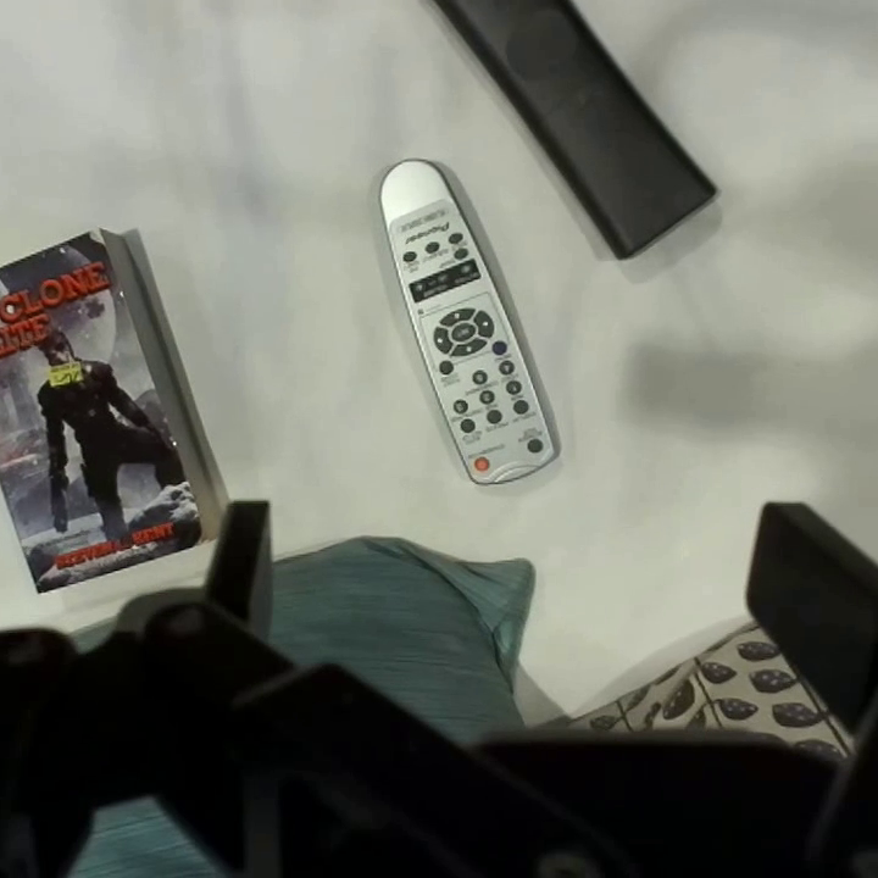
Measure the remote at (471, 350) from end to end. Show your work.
True size ≈ 17.0 cm
Endpoints: (402, 162), (518, 477)
Size in pixels = sqrt((518 - 402)^2 + (477 - 162)^2) = 336 px
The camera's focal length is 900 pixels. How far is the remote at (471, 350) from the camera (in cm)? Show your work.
Depth = focal length * true size / size in pixels = 900 * 17.0 / 336 = 45.5 cm
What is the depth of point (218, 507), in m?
0.50
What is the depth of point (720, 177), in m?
0.43
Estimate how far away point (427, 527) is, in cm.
47.6
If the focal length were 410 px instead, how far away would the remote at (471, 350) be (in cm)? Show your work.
Depth = focal length * true size / size in pixels = 410 * 17.0 / 336 = 20.7 cm
